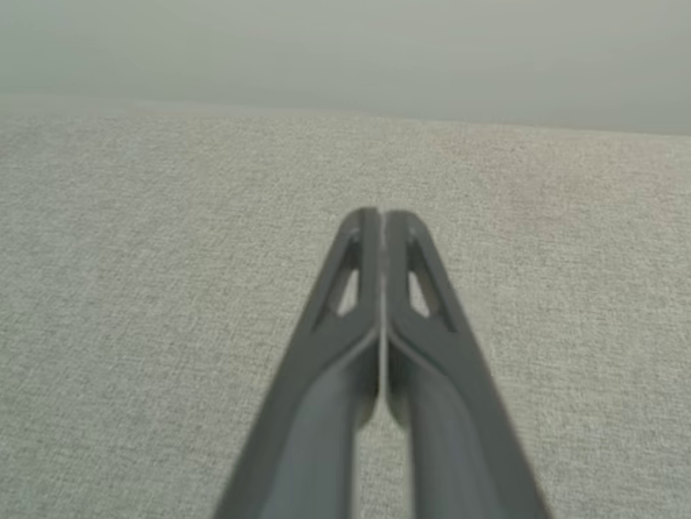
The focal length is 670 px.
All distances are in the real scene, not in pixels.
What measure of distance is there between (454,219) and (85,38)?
0.589 meters

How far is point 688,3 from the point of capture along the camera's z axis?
0.584 meters

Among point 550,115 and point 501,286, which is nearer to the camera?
point 501,286

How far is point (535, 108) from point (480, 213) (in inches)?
14.59

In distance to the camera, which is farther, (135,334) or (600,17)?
(600,17)

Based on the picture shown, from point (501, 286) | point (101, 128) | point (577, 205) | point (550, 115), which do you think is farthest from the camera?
point (550, 115)

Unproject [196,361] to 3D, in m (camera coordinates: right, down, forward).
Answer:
(-0.062, 0.041, 0.285)

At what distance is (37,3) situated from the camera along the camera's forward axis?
2.435 ft

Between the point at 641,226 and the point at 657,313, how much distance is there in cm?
6.7

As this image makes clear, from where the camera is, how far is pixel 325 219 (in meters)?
0.358

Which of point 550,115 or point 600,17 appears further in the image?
point 550,115

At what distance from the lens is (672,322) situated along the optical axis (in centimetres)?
29.6

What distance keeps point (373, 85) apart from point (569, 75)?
8.03 inches

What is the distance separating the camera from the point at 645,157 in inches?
16.57

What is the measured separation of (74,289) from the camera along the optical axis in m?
0.321

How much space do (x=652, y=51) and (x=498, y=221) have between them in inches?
15.20

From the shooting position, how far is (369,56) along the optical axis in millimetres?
688

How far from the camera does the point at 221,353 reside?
0.288 meters

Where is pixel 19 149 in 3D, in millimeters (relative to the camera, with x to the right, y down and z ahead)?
(-215, -72, 436)

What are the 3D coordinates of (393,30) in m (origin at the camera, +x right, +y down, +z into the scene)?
(0.049, -0.234, 0.663)

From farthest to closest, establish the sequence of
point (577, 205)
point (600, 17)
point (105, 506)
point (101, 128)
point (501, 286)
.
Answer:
point (600, 17) > point (101, 128) > point (577, 205) > point (501, 286) > point (105, 506)

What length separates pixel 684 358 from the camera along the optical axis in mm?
280
